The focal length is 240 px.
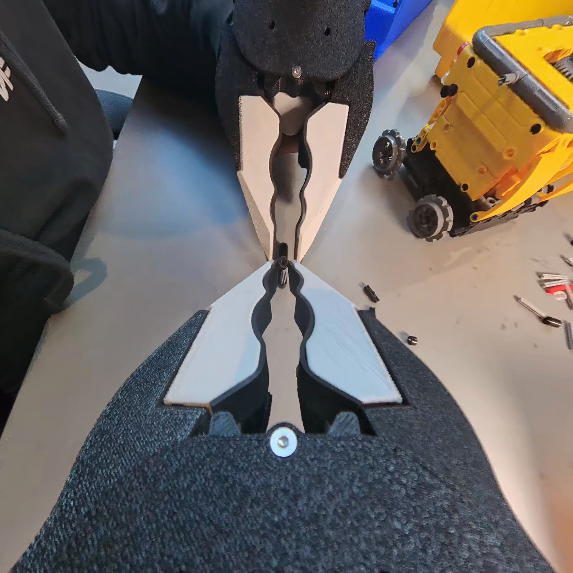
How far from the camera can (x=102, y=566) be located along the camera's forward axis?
0.121 ft

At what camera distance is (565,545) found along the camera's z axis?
0.151 meters

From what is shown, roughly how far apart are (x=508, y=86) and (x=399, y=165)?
0.087 m

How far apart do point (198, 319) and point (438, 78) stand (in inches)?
17.24

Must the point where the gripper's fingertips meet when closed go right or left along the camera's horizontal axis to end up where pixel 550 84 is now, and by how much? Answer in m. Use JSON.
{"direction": "right", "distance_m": 0.148}

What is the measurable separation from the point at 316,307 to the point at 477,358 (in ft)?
0.570

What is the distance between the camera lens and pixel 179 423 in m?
0.058

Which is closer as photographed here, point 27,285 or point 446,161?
point 27,285

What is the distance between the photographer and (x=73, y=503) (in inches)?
1.81

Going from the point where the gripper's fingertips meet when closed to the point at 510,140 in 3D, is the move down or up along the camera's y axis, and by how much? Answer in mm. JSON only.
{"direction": "up", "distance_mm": 78}

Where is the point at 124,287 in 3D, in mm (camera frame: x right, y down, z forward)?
(-129, 1, 191)

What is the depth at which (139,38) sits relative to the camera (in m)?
0.236

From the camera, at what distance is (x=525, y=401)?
7.12 inches

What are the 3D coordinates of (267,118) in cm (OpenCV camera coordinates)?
(-1.1, -10.2, 14.6)

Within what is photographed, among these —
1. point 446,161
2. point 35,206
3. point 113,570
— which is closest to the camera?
point 113,570

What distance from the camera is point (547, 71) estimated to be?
0.457ft

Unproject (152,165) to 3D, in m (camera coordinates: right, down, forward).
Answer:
(-0.132, -0.119, 0.236)

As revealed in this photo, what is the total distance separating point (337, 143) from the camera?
0.151 m

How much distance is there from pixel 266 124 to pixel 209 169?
0.114 metres

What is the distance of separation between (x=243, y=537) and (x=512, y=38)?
0.269m

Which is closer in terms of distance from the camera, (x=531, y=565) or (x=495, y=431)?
(x=531, y=565)

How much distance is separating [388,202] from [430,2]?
428 millimetres

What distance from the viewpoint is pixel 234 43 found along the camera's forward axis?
13.6 centimetres

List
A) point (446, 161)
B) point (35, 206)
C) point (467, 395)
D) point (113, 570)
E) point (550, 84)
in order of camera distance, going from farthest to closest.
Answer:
point (446, 161) > point (467, 395) > point (35, 206) > point (550, 84) > point (113, 570)

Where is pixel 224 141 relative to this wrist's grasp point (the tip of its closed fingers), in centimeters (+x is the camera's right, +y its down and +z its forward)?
(-6.5, -13.8, 10.1)

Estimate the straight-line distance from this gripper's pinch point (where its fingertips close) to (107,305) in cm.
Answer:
14.4

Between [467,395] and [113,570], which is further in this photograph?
[467,395]
